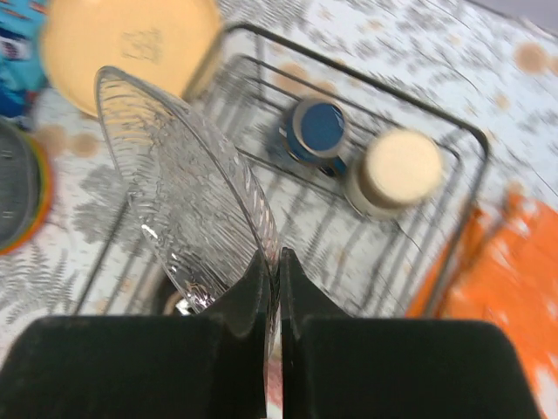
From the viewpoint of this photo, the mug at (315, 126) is 29.2 cm away.
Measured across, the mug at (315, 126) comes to 5.7 cm.
